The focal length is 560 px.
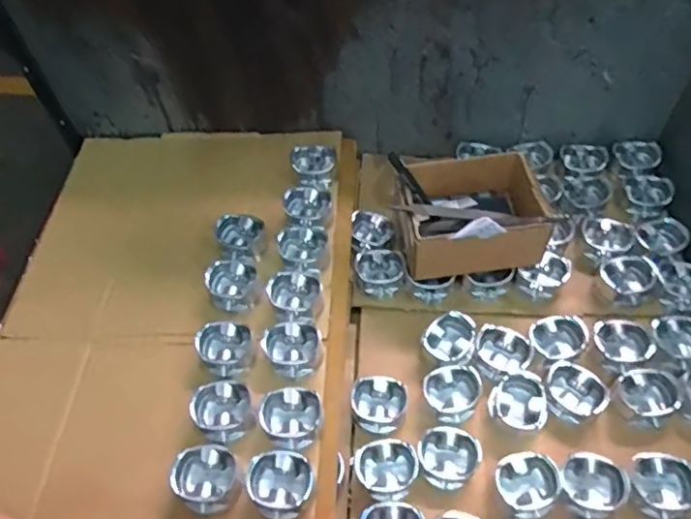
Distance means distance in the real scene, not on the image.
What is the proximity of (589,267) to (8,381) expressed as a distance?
88.8 cm

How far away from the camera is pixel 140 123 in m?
1.049

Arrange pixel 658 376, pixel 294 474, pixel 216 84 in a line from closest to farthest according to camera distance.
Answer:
1. pixel 294 474
2. pixel 658 376
3. pixel 216 84

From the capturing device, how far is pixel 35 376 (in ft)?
2.694

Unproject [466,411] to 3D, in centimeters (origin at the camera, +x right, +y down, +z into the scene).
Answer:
(16.2, 20.2, 75.2)

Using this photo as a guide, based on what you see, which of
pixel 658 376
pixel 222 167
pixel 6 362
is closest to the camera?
pixel 658 376

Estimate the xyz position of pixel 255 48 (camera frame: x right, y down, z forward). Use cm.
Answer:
(-16.0, -37.7, 100.8)

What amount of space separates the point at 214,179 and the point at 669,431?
0.761m

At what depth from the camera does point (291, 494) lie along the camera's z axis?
647mm

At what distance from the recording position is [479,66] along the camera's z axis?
2.909 ft

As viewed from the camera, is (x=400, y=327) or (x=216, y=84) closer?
(x=400, y=327)

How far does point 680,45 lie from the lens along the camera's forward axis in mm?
834

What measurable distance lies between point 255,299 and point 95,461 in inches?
11.43

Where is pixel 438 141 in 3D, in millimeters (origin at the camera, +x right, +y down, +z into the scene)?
(166, -209, 999)

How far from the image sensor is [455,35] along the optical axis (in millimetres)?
852

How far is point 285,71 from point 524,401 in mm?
718

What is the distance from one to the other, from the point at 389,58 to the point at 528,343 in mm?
483

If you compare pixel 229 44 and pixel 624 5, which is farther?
pixel 229 44

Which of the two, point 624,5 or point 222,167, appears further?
point 222,167

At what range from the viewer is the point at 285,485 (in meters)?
0.662

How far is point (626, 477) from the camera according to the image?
26.13 inches

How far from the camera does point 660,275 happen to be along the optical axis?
810mm

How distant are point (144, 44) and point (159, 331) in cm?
45.7
